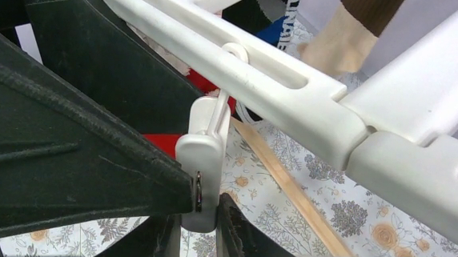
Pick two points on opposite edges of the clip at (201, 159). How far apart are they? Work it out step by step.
Real span ≈ 1.5 cm
Edge pixels: (176, 156), (222, 162)
Span in pixels = √((222 − 176)² + (162 − 156)²) = 46 px
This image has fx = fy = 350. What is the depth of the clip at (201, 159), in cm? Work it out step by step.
Depth = focal length × real span / span in pixels = 350 × 1.5 / 46 = 11.4 cm
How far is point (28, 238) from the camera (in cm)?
54.7
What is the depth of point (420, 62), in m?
0.096
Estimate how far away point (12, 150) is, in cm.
9.5
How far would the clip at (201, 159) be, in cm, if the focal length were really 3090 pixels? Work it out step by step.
Depth = focal length × real span / span in pixels = 3090 × 1.5 / 46 = 100.8 cm
